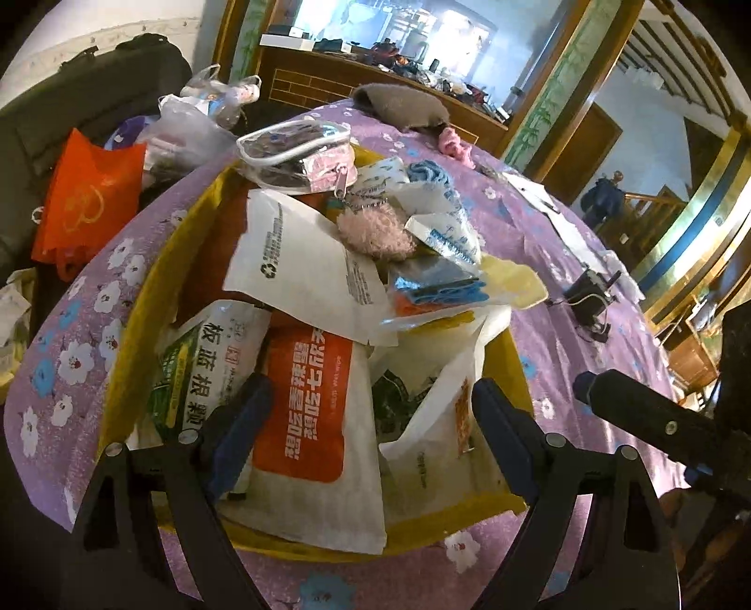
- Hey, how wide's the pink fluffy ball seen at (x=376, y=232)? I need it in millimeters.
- 34 millimeters
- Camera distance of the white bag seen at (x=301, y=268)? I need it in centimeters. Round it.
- 11 centimeters
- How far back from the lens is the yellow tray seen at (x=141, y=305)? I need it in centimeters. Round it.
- 9 centimeters
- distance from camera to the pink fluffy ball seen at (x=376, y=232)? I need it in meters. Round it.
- 0.15 meters
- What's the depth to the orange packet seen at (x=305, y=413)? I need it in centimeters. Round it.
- 10 centimeters
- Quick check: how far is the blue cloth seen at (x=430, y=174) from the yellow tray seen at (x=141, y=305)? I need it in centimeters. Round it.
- 21 centimeters
